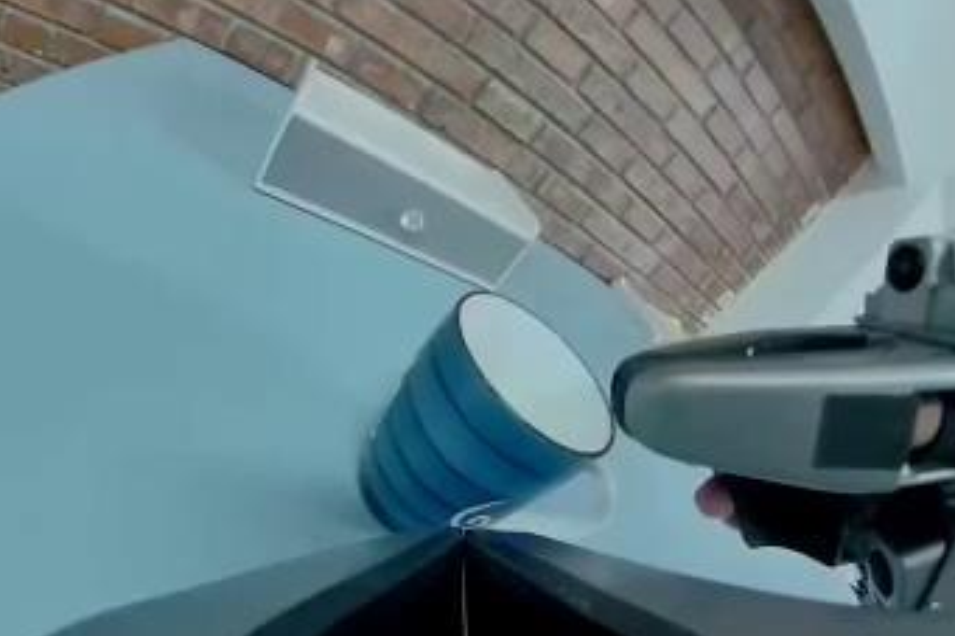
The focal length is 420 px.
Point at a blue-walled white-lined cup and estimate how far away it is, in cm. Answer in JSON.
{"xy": [497, 410], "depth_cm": 12.0}
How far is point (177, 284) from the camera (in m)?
0.191
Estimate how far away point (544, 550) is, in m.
0.094
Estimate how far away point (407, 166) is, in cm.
31.4
